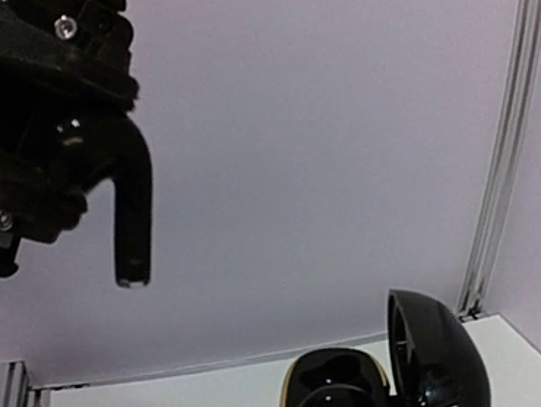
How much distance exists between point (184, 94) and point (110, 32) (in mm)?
438

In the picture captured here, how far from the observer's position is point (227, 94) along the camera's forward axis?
1.871 ft

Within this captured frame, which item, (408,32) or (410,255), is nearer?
(408,32)

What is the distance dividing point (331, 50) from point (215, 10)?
0.15 m

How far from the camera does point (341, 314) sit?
74.9 centimetres

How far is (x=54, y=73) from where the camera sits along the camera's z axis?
0.07 meters

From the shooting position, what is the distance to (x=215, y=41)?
54.3cm

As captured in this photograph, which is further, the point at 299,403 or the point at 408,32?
the point at 408,32

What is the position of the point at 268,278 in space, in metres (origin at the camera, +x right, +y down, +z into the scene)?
(-0.003, 0.104, 0.687)

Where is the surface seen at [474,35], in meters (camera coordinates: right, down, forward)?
(0.272, -0.234, 0.618)

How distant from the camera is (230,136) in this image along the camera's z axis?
1.943 feet

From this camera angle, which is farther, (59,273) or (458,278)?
(458,278)

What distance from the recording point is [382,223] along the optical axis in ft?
2.31

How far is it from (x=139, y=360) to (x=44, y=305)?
0.16 m

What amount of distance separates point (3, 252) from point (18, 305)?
1.751 ft

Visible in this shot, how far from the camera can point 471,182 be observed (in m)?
0.72

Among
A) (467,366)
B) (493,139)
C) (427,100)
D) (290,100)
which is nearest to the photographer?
(467,366)

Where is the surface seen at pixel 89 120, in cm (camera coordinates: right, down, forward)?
(-2.7, -1.2, 7.1)

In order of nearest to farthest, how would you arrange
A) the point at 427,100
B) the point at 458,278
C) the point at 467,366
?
the point at 467,366, the point at 427,100, the point at 458,278

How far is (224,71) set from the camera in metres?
0.56

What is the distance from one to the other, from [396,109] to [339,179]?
0.394ft

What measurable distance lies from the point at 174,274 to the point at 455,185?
0.42 m

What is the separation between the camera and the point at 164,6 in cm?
51.1
